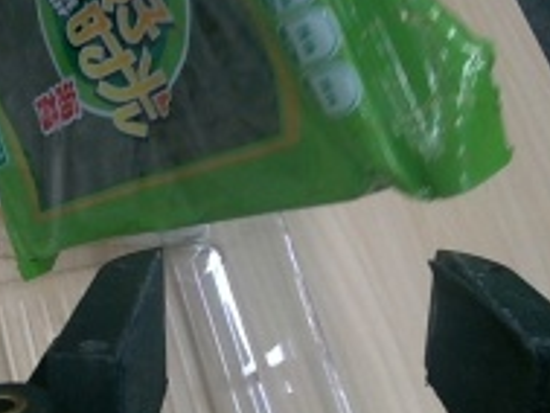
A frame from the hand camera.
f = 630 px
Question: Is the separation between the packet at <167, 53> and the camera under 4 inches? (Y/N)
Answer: N

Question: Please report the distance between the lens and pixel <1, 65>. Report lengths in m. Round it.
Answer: 0.17

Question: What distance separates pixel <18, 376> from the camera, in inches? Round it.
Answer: 11

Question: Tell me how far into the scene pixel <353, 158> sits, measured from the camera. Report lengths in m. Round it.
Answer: 0.12

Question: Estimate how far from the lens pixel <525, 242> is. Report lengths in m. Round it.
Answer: 0.44

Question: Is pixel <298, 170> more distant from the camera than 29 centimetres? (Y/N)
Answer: N

